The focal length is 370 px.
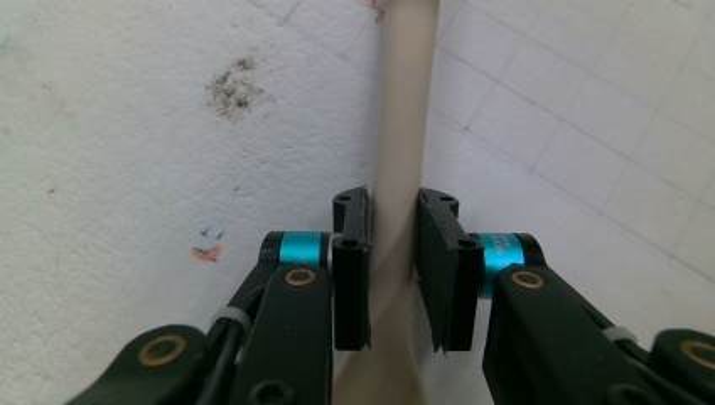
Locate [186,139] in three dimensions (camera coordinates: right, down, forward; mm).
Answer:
(-55, -20, 117)

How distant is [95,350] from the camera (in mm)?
106

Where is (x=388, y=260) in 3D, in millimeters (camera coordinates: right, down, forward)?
(8, 15, 91)

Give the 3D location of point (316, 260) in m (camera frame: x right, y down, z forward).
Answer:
(-0.008, 0.012, 0.076)

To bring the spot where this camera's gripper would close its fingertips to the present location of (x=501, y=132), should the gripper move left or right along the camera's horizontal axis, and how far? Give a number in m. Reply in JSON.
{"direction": "right", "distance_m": 0.036}

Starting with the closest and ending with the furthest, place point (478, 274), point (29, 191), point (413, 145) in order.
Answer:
point (478, 274), point (413, 145), point (29, 191)

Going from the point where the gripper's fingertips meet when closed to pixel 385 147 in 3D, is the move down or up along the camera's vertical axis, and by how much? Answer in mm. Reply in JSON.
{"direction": "up", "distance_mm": 20}

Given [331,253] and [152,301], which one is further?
[152,301]

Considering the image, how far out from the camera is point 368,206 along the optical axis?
0.089 m

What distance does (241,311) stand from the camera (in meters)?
0.066

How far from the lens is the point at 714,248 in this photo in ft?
0.358

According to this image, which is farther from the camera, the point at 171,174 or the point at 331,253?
the point at 171,174

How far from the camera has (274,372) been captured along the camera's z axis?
0.155ft

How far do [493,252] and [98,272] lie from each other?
113 mm

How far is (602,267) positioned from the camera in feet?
0.356

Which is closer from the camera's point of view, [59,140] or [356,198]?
[356,198]

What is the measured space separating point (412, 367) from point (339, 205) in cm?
4.4

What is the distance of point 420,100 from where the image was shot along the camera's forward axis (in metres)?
0.095

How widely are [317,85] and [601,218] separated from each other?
0.098 meters

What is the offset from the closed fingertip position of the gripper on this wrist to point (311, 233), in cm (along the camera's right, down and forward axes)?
(-2.1, 0.0, -3.2)

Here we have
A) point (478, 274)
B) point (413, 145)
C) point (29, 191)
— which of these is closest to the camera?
point (478, 274)

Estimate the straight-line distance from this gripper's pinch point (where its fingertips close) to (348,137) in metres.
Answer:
0.030

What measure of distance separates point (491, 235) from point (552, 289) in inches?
0.71

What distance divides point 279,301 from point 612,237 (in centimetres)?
10.3

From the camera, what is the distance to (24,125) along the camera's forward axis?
0.119 metres

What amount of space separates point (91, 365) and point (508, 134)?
5.67 inches

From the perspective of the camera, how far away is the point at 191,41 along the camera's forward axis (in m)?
0.124
